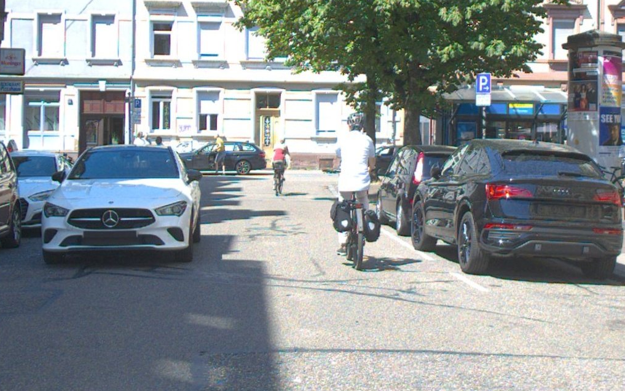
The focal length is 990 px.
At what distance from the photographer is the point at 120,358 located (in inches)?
275

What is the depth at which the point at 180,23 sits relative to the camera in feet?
164

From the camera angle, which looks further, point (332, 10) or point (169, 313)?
point (332, 10)

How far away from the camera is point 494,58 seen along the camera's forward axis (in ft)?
75.9

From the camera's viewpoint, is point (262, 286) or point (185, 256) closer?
point (262, 286)

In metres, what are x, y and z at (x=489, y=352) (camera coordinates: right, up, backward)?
(1.31, -1.10, -7.36)

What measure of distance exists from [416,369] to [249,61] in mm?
44338

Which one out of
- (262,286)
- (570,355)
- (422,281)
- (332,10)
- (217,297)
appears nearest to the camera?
(570,355)

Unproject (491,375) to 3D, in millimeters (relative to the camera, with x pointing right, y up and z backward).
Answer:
(1171, -1124, -6545)

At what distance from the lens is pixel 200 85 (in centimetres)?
5010

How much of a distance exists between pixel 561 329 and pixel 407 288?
7.32ft

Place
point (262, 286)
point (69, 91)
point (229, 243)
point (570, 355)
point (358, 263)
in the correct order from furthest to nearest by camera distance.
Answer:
point (69, 91), point (229, 243), point (358, 263), point (262, 286), point (570, 355)

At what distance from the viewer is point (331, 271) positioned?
11.7 meters

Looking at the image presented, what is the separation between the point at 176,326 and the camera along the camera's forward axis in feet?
26.6

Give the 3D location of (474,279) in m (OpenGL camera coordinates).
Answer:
(1.88, -0.92, -11.55)

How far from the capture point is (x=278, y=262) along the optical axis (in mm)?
12605

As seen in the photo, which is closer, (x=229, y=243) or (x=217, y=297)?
(x=217, y=297)

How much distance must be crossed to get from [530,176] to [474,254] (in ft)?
3.76

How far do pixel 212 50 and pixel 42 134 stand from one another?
30.7 ft

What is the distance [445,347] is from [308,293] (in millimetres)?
2546

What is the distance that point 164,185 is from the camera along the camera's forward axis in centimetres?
1253

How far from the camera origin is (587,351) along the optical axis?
7588 mm

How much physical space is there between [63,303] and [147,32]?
41.8m
